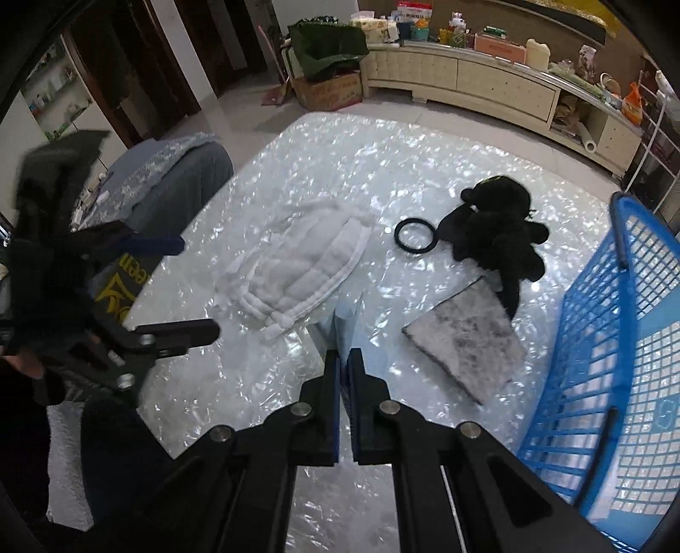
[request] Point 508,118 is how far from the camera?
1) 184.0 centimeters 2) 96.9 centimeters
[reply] 2
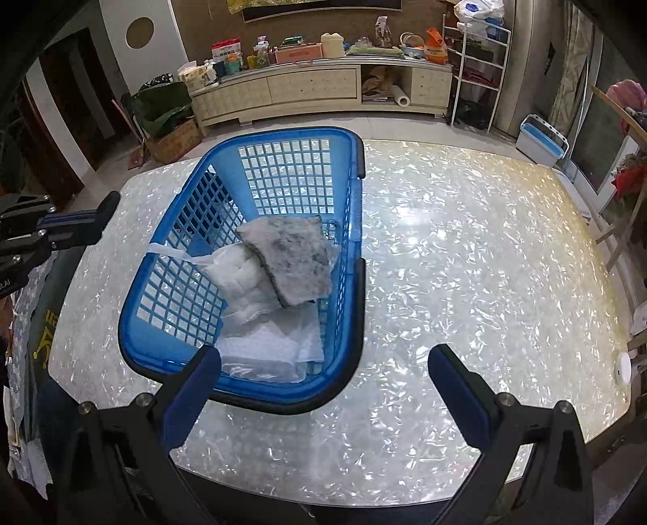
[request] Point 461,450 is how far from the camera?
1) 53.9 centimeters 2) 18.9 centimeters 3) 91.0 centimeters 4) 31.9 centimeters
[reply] 2
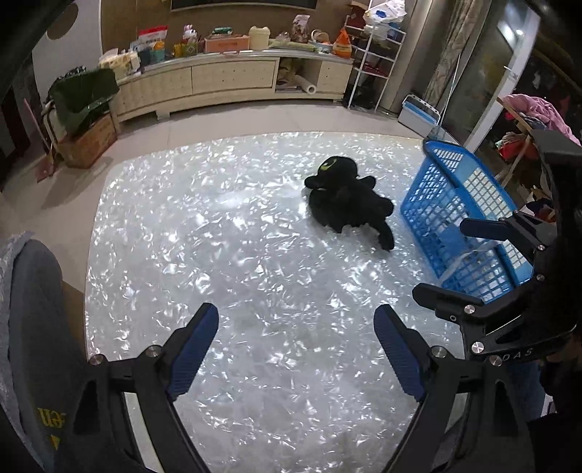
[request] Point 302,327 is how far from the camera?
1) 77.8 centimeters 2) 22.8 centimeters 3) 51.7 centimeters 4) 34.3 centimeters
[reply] 2
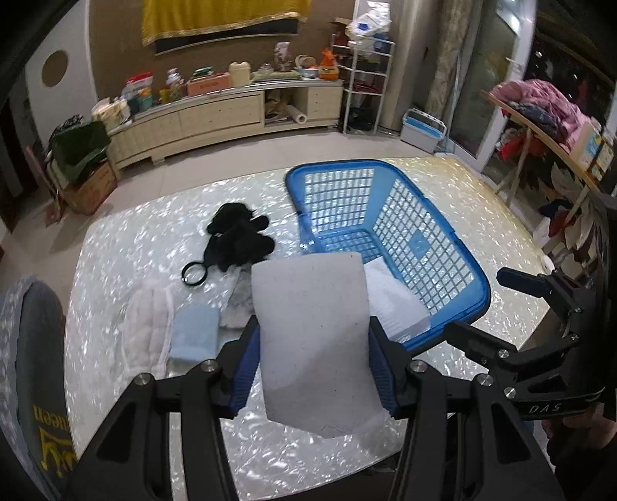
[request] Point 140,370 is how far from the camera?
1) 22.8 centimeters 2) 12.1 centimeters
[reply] 1
